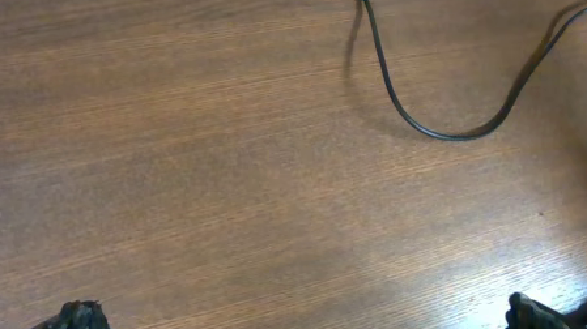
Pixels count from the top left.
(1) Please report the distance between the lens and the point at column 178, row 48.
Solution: Approximately 34.5cm.
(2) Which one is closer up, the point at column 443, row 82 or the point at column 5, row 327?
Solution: The point at column 5, row 327.
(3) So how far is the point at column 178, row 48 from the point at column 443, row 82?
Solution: Approximately 23.0cm.
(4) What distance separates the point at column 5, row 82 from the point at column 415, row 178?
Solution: Approximately 31.9cm.
